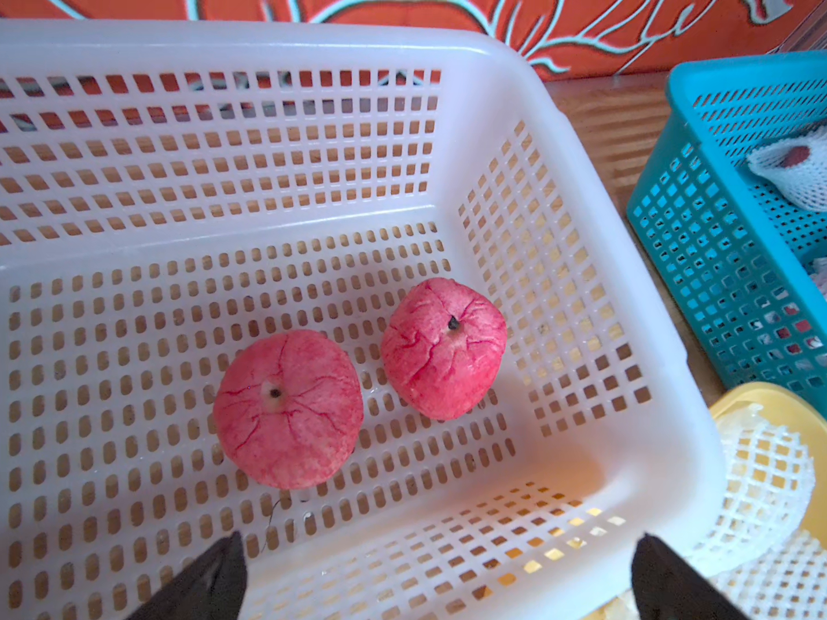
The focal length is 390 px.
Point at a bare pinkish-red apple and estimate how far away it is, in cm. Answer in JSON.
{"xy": [288, 408], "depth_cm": 16.5}
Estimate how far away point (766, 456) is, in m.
0.22
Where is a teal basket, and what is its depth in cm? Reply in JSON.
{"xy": [731, 244], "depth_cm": 26.2}
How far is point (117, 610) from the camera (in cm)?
17.9
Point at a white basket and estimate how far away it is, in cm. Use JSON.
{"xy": [95, 249], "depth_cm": 22.8}
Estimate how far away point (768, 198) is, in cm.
40.7
